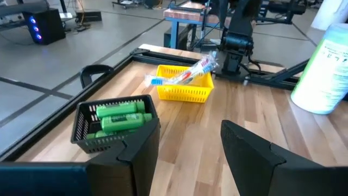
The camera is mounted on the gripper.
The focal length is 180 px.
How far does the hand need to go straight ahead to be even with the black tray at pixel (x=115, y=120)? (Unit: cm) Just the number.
21.2
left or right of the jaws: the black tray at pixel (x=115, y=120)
left
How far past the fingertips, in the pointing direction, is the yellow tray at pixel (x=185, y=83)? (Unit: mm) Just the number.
373
